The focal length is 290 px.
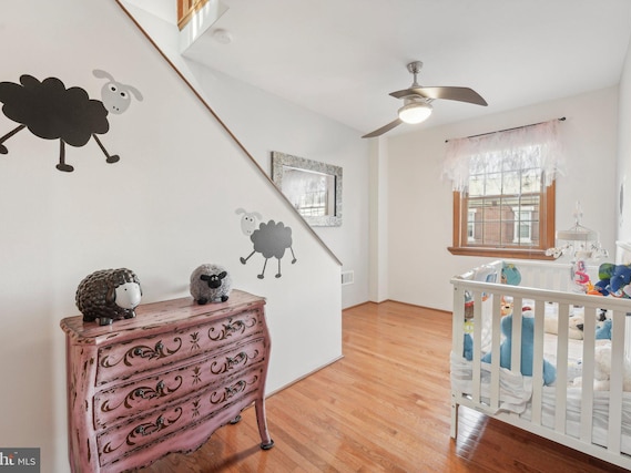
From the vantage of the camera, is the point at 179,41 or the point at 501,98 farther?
the point at 501,98

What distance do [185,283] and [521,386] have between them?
5.63 ft

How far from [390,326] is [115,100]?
3.07m

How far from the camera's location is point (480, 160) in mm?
3445

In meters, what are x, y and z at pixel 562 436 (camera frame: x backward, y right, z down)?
(-1.28, 1.09, 0.88)

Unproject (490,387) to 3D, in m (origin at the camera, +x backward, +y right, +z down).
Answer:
(-1.45, 0.87, 0.75)

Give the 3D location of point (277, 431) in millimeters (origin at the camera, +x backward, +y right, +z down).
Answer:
(-1592, -204, 1057)

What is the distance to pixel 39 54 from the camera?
43.5 inches

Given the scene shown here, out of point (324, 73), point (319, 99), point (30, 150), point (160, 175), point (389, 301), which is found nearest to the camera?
point (30, 150)

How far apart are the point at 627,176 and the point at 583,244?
1.84 feet

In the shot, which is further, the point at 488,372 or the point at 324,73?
the point at 324,73

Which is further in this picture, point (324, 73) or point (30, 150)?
point (324, 73)

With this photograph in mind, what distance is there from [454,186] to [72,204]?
3684mm

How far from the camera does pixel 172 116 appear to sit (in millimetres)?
1463

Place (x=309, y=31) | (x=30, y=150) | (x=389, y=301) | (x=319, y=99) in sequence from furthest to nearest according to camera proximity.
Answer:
(x=389, y=301), (x=319, y=99), (x=309, y=31), (x=30, y=150)

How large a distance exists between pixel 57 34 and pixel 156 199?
701 millimetres

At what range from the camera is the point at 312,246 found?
2.19m

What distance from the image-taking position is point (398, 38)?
2.03 metres

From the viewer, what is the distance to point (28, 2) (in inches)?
42.6

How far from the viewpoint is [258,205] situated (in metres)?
1.84

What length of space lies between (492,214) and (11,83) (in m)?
3.97

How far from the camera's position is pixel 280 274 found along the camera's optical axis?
197 cm

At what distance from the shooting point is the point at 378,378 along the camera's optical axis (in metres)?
2.14
